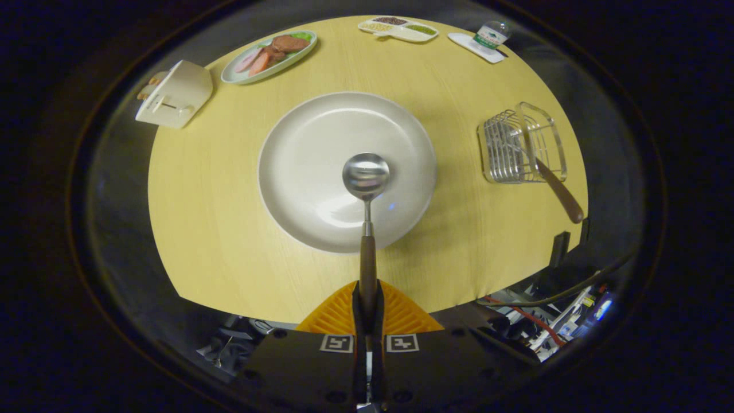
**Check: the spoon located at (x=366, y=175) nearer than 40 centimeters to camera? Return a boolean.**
True

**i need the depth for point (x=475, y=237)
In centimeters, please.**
That's 24.4 centimeters.

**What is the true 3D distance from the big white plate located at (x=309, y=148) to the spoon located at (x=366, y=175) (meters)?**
I get 0.101 meters.

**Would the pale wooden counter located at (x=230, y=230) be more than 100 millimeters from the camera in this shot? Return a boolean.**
True

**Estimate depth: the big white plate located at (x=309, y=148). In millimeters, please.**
It's 232 millimeters away.

